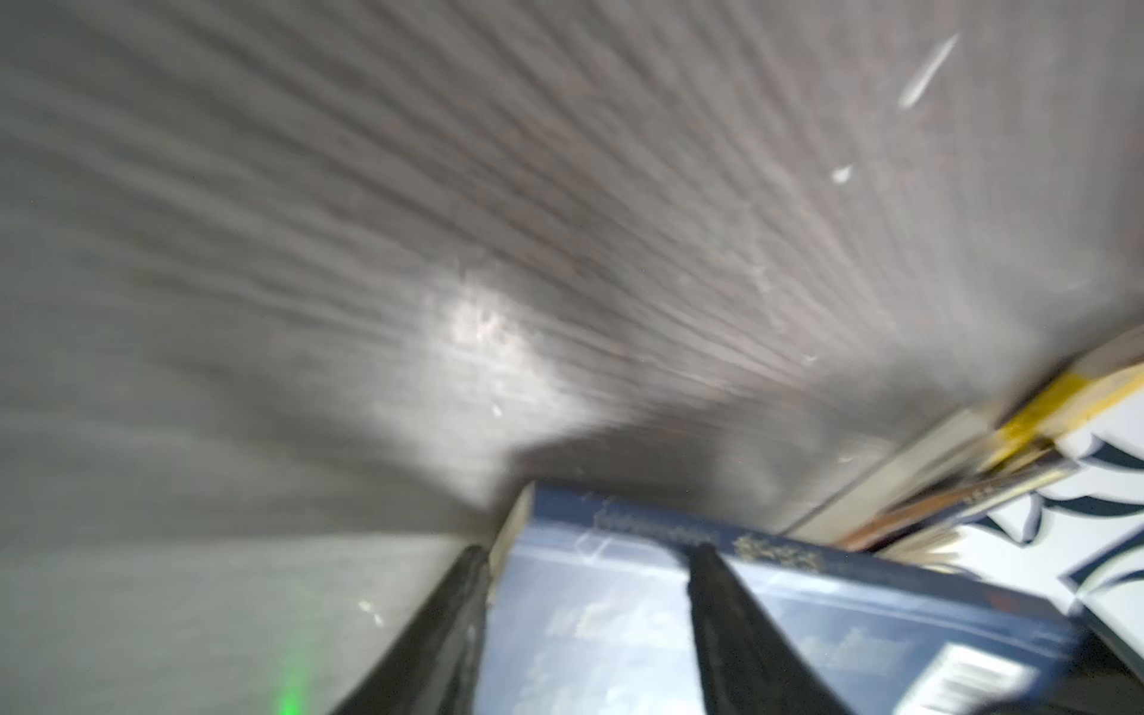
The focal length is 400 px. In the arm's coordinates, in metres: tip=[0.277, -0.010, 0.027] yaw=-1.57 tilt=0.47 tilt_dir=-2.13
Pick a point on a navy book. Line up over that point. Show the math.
Navy book: at (919, 642)
Where the gripper would land: (583, 572)
Error right in the image ≈ 0.092 m
Error up in the image ≈ -0.043 m
Image right, in the arm's axes = (cos(yaw), sin(yaw)) = (cos(-1.57), sin(-1.57)) = (0.001, -1.000)
Image up, in the arm's axes = (-sin(yaw), cos(yaw)) = (1.000, 0.001)
Move = error right * image right + error up * image up = 0.092 * (0.001, -1.000) + (-0.043) * (1.000, 0.001) = (-0.043, -0.092) m
Target = tip + move = (0.277, -0.010) + (-0.043, -0.092) = (0.234, -0.102) m
Distance to move = sqrt((-0.043)^2 + (-0.092)^2) = 0.102 m
Lined up to begin with (within 0.02 m)? 0.102 >= 0.02, so no
